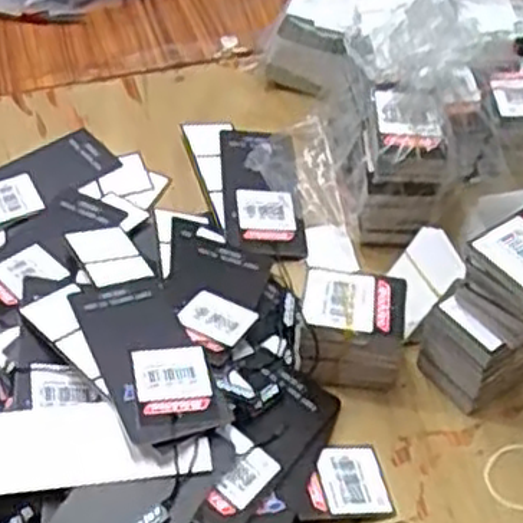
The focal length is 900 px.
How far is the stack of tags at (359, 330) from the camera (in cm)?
46.4
